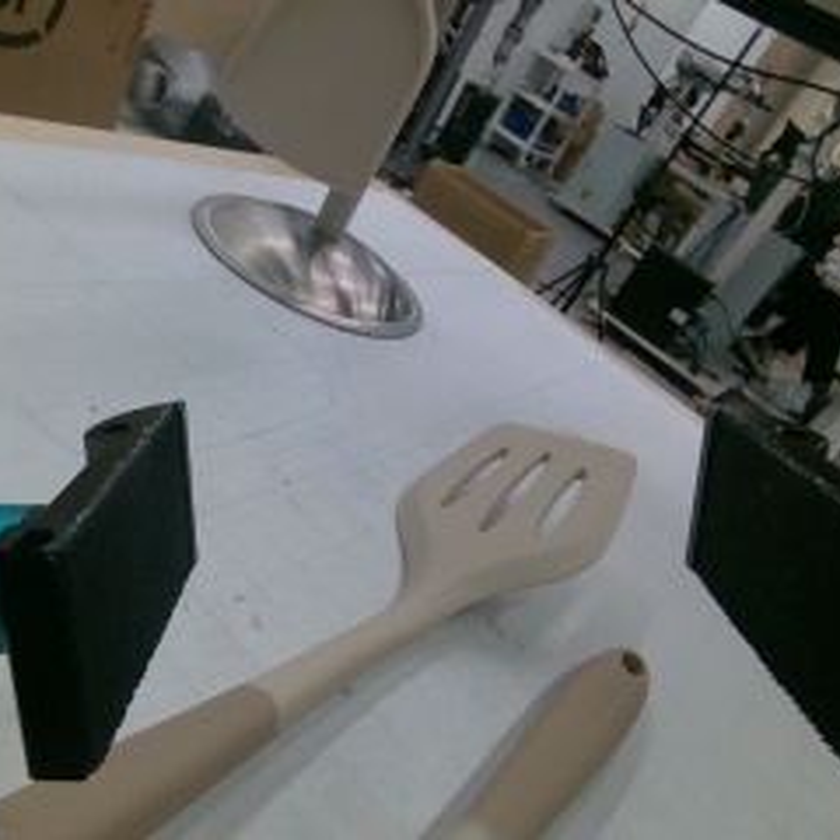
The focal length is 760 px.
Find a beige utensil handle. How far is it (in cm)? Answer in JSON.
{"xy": [579, 726], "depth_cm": 22.0}
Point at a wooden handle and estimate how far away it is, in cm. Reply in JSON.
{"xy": [166, 764], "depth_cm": 15.5}
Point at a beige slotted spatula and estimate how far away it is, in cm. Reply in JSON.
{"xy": [512, 512], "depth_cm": 27.9}
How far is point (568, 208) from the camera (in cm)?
480.1
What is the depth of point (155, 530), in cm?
9.0
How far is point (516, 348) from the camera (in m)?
0.513
